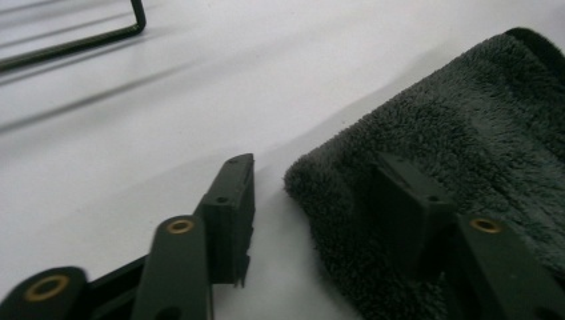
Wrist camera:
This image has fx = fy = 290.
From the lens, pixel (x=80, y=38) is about 12.9 centimetres away.
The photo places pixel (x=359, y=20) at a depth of 17.0 centimetres.
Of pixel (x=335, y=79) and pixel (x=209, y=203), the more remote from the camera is pixel (x=335, y=79).
